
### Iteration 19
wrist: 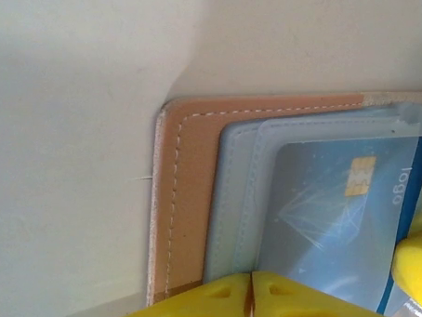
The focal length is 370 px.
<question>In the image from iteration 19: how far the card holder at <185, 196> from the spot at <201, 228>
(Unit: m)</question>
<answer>Around 0.010 meters, point to point.</answer>

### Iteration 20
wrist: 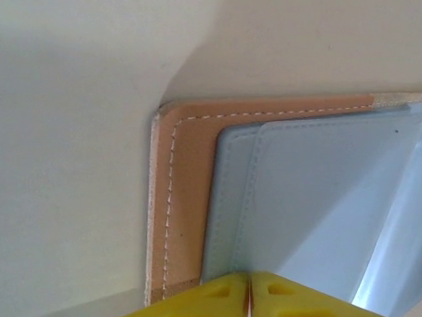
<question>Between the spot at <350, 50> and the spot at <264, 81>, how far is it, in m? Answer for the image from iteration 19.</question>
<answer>They're about 0.028 meters apart.</answer>
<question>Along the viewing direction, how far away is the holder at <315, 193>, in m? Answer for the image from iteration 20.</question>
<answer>I'd say 0.094 meters.</answer>
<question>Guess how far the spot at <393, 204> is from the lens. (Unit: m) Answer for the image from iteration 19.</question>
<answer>Around 0.110 meters.</answer>
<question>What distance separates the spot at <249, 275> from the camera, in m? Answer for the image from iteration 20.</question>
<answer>Somewhere near 0.088 meters.</answer>
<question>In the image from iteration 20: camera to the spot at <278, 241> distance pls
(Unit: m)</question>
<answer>Its depth is about 0.095 meters.</answer>
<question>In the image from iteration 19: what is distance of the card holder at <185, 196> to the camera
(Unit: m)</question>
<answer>Depth: 0.073 meters.</answer>
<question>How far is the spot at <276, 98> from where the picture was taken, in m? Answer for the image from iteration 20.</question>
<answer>Close to 0.078 meters.</answer>
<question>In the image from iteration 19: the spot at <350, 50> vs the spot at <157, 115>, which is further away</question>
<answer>The spot at <350, 50> is deeper.</answer>
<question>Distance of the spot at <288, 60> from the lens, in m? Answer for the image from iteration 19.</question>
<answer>It's roughly 0.079 meters from the lens.</answer>
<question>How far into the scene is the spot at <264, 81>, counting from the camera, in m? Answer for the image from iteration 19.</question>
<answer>About 0.077 meters.</answer>
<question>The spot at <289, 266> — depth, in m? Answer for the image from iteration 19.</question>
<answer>Somewhere near 0.096 meters.</answer>
